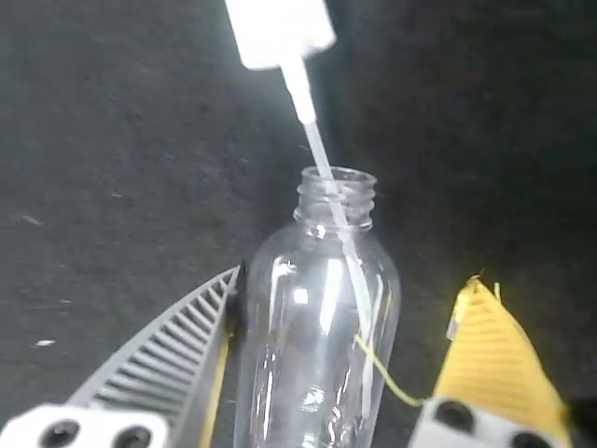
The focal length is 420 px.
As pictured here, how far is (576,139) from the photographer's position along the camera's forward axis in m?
0.116

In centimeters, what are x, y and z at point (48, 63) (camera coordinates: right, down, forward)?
(-7.6, -5.0, 13.6)

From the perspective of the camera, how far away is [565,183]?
12.0 cm

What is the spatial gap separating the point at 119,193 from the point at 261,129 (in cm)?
5.5

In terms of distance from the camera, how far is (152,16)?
0.411ft

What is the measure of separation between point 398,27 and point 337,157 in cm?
3.9

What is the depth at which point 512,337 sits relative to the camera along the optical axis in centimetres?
10.1

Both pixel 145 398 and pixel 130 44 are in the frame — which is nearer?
pixel 145 398

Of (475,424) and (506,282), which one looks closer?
(475,424)

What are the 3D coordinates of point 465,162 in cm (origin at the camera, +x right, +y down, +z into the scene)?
(5.2, -1.6, 12.4)

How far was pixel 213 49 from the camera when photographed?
4.89 inches

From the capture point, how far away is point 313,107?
127 mm

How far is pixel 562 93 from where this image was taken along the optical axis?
114mm

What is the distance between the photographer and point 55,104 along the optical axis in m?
0.139

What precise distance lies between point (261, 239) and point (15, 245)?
0.096 meters

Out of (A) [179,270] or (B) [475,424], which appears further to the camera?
(A) [179,270]

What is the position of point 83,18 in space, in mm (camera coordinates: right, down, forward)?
(-62, -61, 130)

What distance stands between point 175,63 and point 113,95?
2.4 centimetres

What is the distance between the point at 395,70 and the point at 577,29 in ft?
0.152

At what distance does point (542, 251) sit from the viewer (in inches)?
4.99
